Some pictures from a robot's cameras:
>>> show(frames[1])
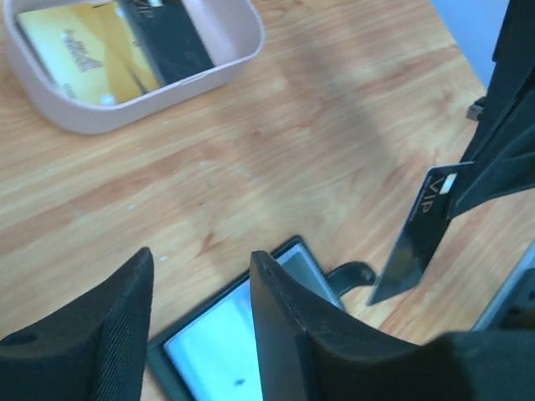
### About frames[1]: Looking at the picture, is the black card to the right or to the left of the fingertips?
Left

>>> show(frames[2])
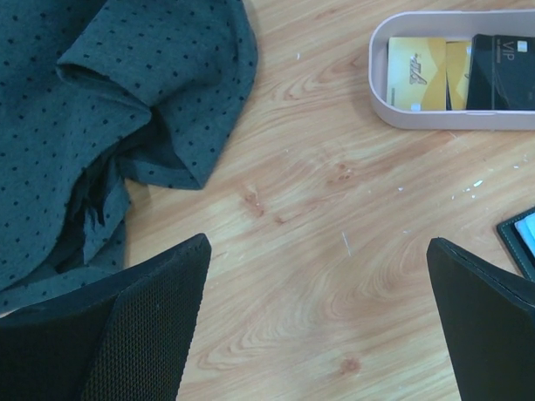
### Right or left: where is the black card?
Right

